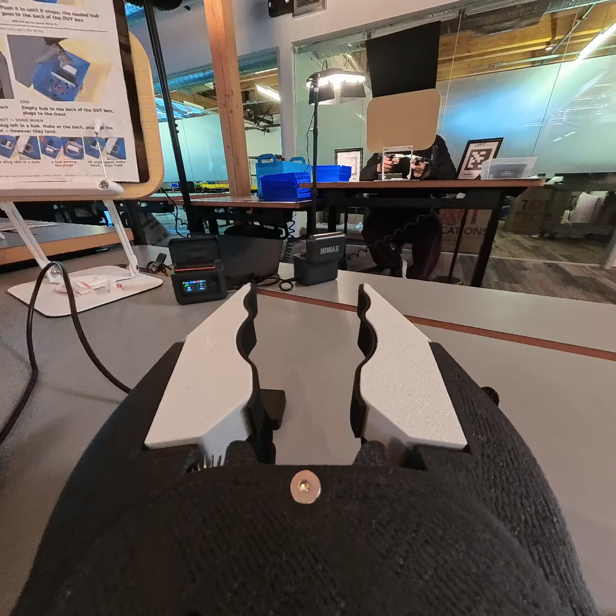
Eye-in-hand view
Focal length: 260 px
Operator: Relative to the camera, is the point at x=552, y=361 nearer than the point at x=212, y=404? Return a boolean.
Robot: False
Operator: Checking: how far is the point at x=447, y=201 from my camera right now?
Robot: Somewhere near 133 cm.
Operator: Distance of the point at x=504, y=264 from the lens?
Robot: About 297 cm.
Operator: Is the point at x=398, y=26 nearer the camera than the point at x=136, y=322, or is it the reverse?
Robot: The point at x=136, y=322 is closest.
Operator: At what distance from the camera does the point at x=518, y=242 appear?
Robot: The camera is 379 cm from the point at x=518, y=242.
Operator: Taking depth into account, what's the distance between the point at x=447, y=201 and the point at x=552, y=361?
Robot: That's roughly 131 cm.
